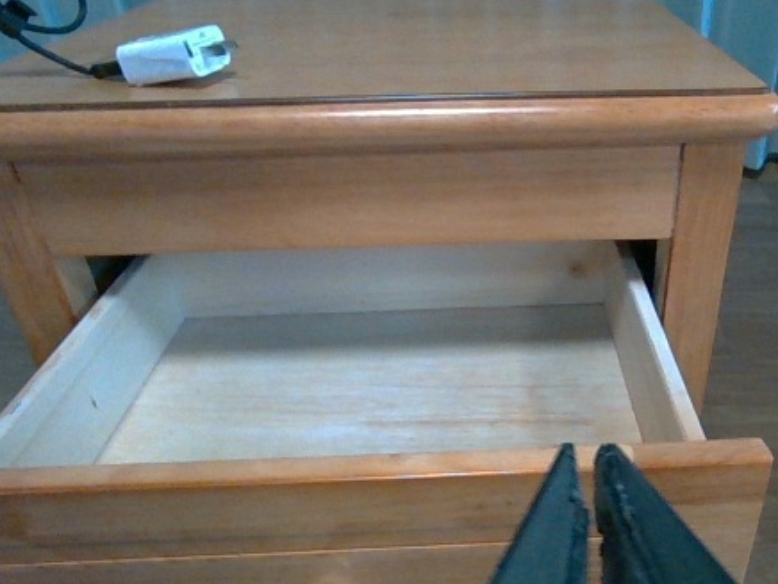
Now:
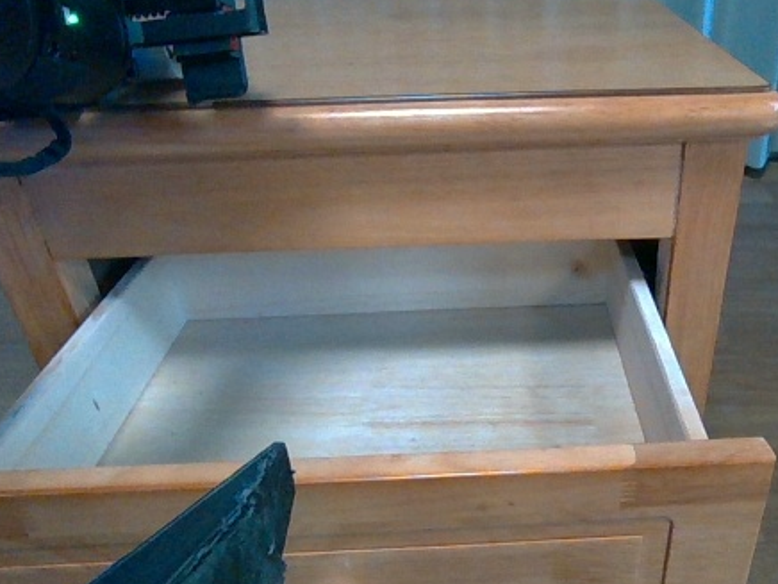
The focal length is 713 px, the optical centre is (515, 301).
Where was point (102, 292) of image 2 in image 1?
[100, 289]
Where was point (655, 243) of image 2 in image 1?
[654, 244]
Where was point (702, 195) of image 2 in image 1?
[700, 196]
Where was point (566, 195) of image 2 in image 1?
[565, 195]
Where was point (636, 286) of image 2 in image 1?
[634, 287]
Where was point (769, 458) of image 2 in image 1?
[767, 458]
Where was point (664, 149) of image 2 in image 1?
[663, 150]
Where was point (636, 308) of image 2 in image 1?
[633, 308]
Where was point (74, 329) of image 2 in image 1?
[71, 326]
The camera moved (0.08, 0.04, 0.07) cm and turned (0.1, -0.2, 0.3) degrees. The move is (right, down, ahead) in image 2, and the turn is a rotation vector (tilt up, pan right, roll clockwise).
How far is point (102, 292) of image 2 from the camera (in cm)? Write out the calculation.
Match in image 1: (100, 289)
Lens distortion: small
Corrected for the turn = (100, 289) rotated by (-0.1, 0.2, -0.3) degrees = (103, 292)
Parallax in x = 103 - 102 = 1 px, too small to triangulate
Depth by eye ≈ 45.5 cm
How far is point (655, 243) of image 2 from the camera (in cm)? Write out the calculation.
Match in image 1: (654, 244)
Lens distortion: small
Corrected for the turn = (654, 244) rotated by (-0.1, 0.2, -0.3) degrees = (656, 244)
Parallax in x = 656 - 655 = 1 px, too small to triangulate
Depth by eye ≈ 47.0 cm
